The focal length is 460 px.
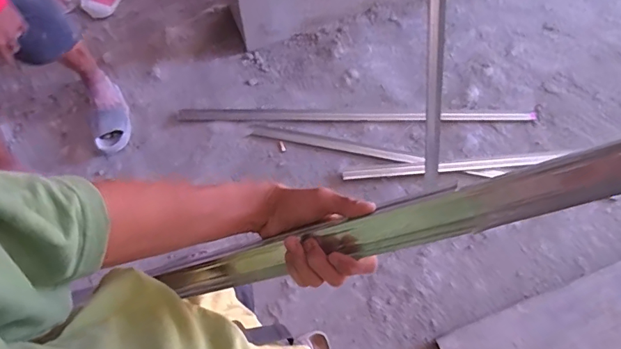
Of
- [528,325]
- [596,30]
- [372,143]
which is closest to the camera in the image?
[528,325]

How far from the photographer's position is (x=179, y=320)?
0.450 m

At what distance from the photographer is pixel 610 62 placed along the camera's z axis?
1.641m

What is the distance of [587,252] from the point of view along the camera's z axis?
4.585ft

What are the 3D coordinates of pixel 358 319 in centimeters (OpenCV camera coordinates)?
(14.6, 43.7, 139.7)

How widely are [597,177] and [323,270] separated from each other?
0.789 ft

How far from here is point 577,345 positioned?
4.231 ft

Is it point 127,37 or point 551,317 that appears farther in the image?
point 127,37

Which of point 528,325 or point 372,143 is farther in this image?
point 372,143

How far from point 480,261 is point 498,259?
5.7 cm

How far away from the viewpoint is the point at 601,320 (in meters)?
1.324

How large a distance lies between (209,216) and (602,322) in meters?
1.333

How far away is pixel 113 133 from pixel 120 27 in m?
0.427

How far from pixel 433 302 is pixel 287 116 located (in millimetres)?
741

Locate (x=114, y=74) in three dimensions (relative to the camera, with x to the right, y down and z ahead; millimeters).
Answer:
(-662, -340, 1569)

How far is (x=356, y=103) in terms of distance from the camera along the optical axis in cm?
156.7

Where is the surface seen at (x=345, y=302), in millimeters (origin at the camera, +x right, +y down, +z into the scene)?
(107, 390, 1418)

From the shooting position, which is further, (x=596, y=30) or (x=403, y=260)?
(x=596, y=30)

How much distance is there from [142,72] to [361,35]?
771mm

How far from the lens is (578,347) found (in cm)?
128.9

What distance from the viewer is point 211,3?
5.442ft

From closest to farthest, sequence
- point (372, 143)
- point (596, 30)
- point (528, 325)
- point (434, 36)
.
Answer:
point (434, 36)
point (528, 325)
point (372, 143)
point (596, 30)

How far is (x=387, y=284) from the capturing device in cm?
142.0
